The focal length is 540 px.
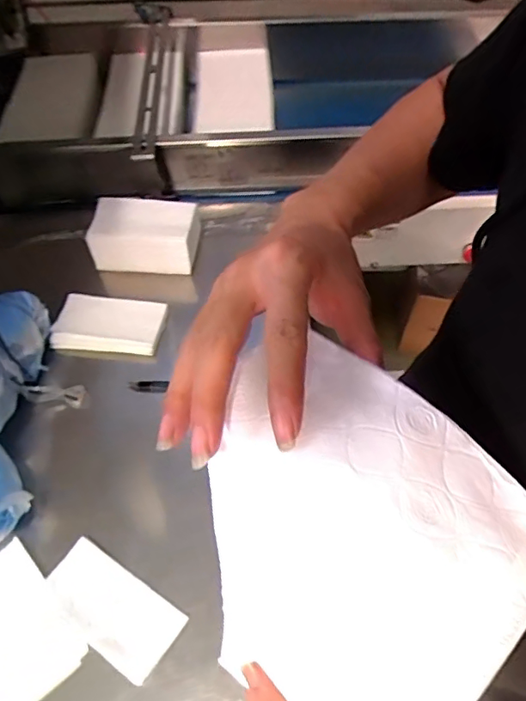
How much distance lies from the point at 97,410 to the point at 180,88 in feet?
3.206

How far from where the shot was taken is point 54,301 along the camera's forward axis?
1.010 m

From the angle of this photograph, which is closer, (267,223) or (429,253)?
(267,223)

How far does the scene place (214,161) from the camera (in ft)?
3.383

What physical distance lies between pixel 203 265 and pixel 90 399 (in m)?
0.295

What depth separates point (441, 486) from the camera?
229mm

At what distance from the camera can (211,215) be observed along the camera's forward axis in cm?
96.1

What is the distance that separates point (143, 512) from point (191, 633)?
149 mm

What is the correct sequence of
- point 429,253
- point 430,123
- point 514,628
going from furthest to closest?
point 429,253 > point 430,123 > point 514,628

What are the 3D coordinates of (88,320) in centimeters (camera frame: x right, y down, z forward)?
(-25.4, -4.4, 78.3)

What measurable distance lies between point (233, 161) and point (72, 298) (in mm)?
427

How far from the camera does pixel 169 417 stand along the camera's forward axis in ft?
0.818

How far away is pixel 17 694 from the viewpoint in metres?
0.544

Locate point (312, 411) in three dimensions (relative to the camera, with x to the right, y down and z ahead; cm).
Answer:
(2.3, 2.8, 25.0)

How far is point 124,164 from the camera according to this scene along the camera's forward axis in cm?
97.2

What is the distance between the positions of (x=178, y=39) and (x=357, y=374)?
1321 millimetres

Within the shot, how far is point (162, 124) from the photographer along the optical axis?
4.548 feet

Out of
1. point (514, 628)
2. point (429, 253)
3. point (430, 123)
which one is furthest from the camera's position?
point (429, 253)

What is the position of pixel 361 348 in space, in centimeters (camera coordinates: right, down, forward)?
(4.9, -0.1, 27.0)

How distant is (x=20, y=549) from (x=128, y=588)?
134 mm

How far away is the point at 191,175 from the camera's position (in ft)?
3.444

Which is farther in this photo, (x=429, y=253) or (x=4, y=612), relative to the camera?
(x=429, y=253)
